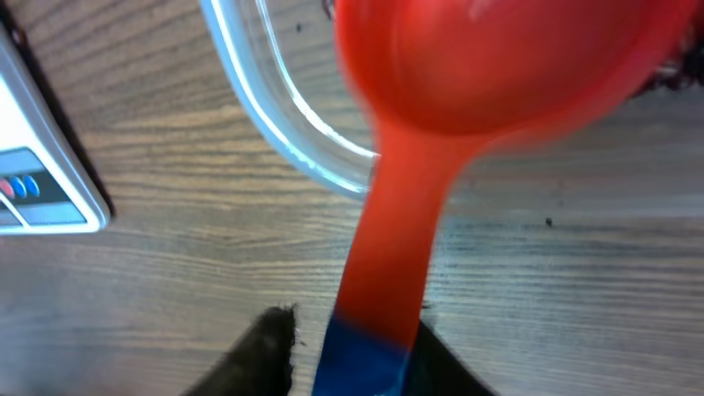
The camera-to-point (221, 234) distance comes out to 21 centimeters.
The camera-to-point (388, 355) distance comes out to 7 centimeters.
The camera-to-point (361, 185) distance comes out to 16 centimeters.
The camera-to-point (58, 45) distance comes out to 19 centimeters.
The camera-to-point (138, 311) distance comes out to 28 centimeters.
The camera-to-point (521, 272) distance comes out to 16 centimeters.
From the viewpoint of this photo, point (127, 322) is 30 centimeters away.
